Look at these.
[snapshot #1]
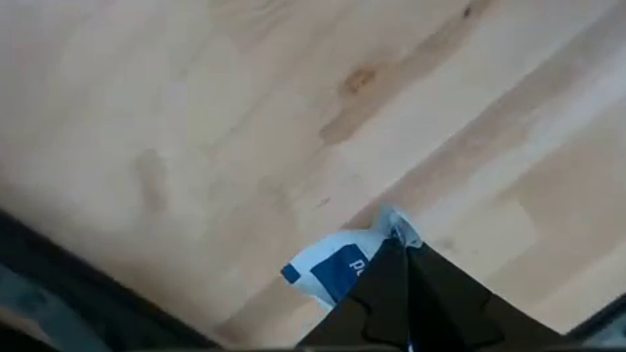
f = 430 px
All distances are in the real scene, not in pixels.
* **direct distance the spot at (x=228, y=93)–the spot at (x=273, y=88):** 2cm
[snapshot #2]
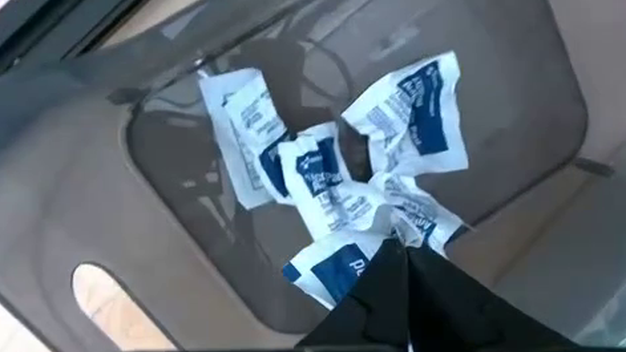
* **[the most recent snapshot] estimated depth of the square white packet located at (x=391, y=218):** 17cm
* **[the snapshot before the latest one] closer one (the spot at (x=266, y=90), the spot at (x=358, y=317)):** The spot at (x=358, y=317)
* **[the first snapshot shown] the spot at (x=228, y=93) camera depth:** 19cm
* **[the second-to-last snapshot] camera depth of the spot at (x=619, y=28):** 19cm
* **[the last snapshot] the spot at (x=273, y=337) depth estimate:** 19cm
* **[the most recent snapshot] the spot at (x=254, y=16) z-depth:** 16cm
